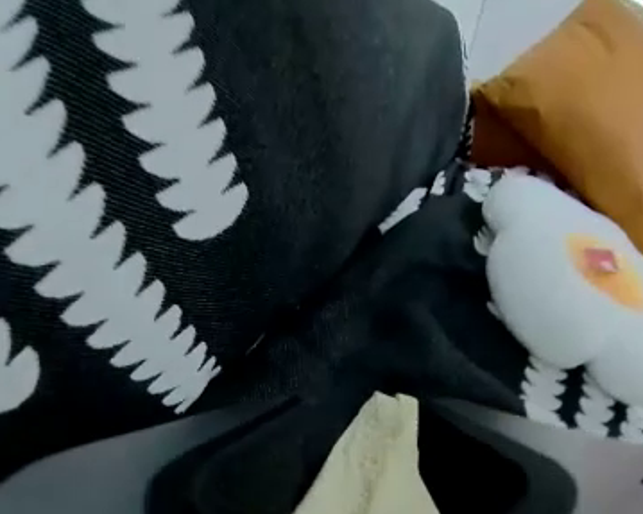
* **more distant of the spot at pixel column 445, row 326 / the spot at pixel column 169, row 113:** the spot at pixel column 445, row 326
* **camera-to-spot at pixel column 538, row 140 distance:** 343 millimeters
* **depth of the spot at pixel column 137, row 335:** 128 millimeters
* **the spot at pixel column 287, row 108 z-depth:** 157 millimeters
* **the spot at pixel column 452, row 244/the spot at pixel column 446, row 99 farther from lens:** the spot at pixel column 446, row 99
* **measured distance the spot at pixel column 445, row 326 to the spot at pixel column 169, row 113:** 263 millimeters
